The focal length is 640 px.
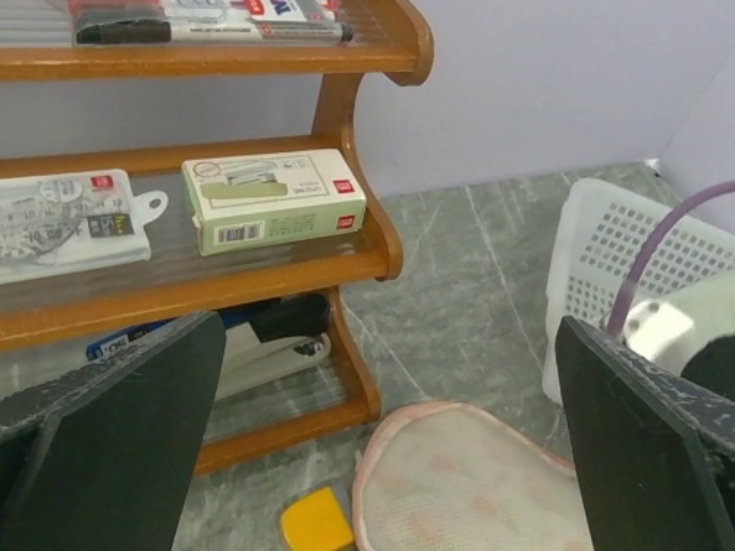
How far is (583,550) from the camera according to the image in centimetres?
49.3

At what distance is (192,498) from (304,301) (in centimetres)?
16.4

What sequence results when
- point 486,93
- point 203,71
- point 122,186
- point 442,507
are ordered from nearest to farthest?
point 203,71 → point 122,186 → point 442,507 → point 486,93

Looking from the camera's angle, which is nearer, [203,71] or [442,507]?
[203,71]

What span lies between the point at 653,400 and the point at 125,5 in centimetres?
30.7

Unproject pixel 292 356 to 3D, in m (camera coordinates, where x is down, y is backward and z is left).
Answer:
(0.066, -0.527, 0.060)

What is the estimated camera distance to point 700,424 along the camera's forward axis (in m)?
0.081

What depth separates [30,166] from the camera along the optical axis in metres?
0.415

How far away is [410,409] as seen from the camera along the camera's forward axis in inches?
20.75

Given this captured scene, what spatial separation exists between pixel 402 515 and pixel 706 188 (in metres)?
0.699

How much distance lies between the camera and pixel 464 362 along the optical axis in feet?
1.947

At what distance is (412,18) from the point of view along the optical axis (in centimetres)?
35.9

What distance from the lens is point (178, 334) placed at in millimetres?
128

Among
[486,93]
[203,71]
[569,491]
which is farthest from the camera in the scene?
[486,93]

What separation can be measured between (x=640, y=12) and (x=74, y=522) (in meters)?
0.760

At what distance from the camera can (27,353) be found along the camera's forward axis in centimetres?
50.5

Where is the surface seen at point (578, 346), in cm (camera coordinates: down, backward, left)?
(1.5, -12.8, -4.4)

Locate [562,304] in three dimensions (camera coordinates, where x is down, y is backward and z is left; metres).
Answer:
(0.025, -0.534, -0.168)

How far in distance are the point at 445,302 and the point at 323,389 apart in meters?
0.165

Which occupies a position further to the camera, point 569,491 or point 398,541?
point 569,491

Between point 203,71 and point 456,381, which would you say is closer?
point 203,71

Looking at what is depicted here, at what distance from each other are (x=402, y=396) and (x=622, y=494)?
0.460m

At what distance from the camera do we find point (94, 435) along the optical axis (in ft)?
0.312
